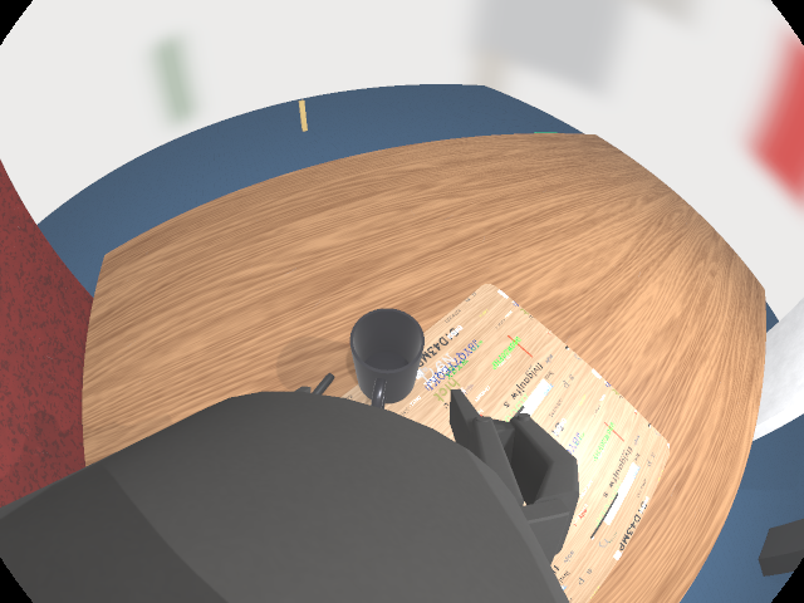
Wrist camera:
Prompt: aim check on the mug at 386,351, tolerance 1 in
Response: Yes.

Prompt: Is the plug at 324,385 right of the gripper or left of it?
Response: Left.

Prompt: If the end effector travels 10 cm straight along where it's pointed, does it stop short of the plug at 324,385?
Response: Yes.

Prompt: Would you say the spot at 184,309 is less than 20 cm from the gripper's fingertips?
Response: No.

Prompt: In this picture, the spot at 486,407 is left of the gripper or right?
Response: Right.

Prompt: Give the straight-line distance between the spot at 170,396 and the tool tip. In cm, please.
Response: 34.2 cm.

